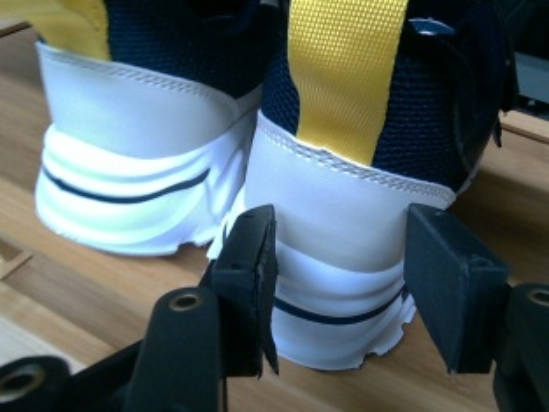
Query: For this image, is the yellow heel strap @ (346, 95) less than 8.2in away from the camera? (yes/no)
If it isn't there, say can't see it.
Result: Yes.
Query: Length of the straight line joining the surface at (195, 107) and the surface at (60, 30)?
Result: 1.7in.
